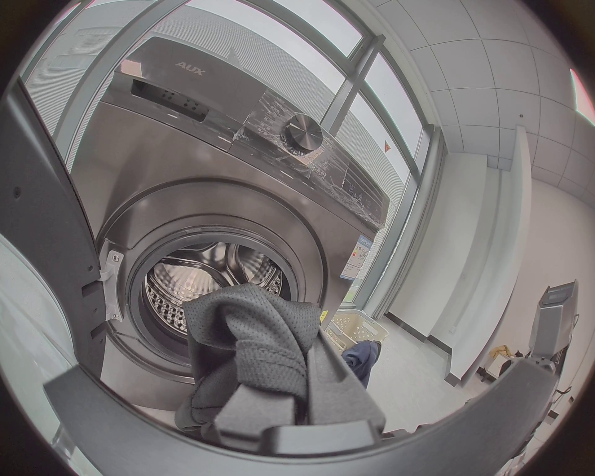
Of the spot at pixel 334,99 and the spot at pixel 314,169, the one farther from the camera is the spot at pixel 334,99.
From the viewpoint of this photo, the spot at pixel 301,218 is 0.27 metres away.
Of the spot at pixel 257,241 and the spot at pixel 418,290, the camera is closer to the spot at pixel 257,241.
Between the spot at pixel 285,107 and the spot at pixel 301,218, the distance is 0.18 metres.
